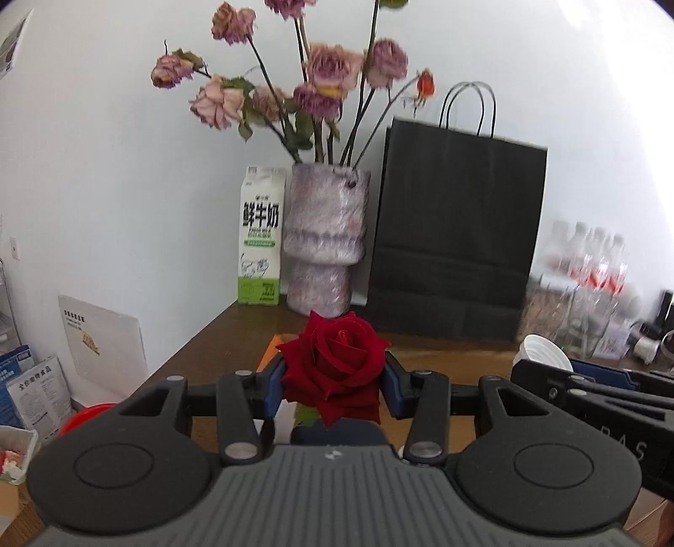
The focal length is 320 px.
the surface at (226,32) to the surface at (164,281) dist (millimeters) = 560
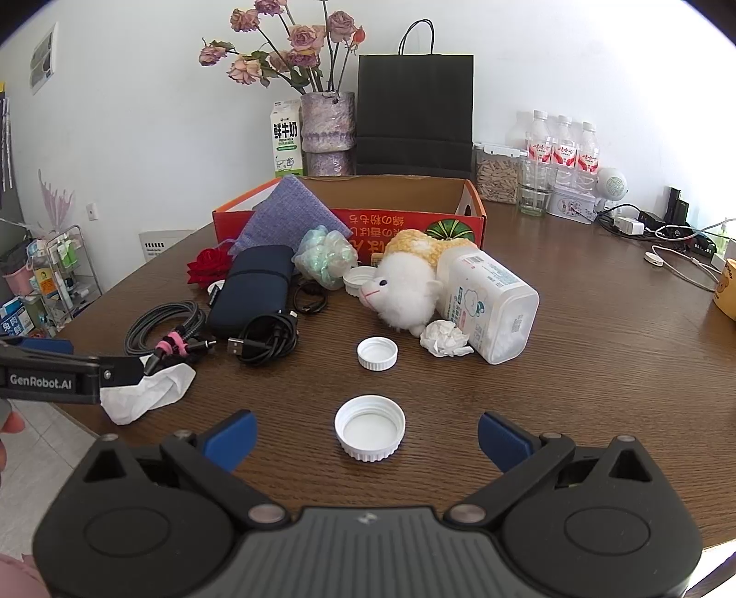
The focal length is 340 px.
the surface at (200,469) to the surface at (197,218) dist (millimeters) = 1211
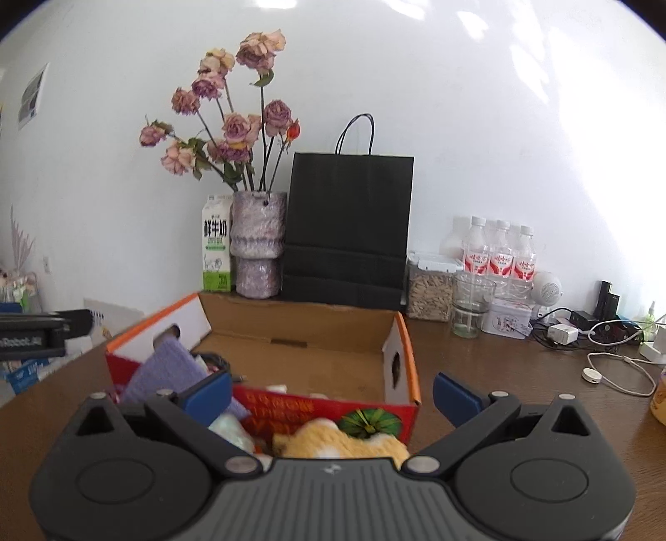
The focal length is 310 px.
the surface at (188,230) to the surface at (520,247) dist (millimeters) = 877
